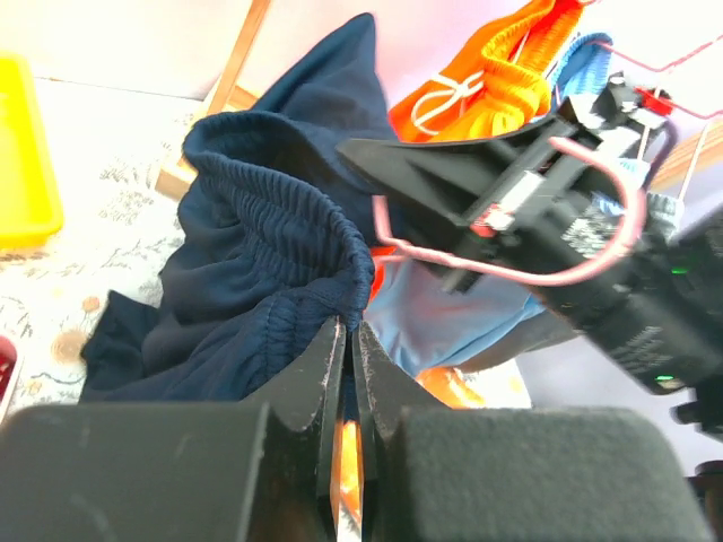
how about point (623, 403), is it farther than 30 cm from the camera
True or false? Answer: True
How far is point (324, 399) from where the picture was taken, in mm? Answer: 86 mm
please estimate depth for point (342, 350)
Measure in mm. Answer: 117 mm
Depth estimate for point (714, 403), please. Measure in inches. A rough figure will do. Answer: 8 in
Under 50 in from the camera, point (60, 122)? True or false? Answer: True
